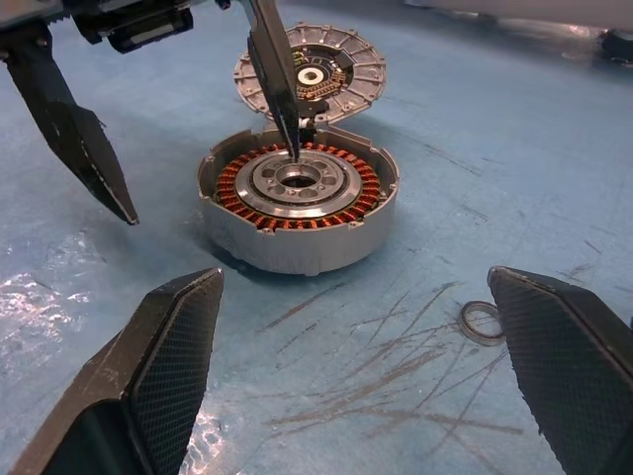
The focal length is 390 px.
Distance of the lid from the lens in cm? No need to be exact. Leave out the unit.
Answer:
25
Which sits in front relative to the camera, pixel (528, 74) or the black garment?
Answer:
no black garment in this image
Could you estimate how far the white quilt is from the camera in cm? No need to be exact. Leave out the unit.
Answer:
no white quilt visible
